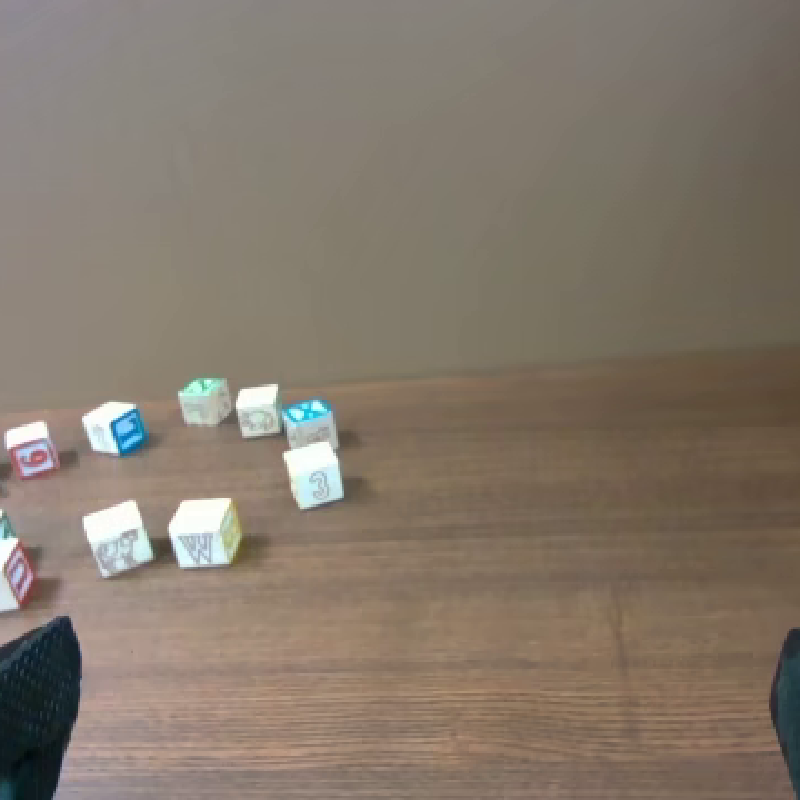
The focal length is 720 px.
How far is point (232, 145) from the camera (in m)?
0.56
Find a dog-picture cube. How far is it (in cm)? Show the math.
Location: (312, 463)
Edges: (307, 445), (322, 503)
Size in the image = sqrt((322 - 307)^2 + (503 - 445)^2) = 60 px
Real size ≈ 3.9 cm
Distance = focal length * real size / size in the image = 720 * 3.9 / 60 = 46.8 cm
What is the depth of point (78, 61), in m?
0.54
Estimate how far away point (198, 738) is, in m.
0.31
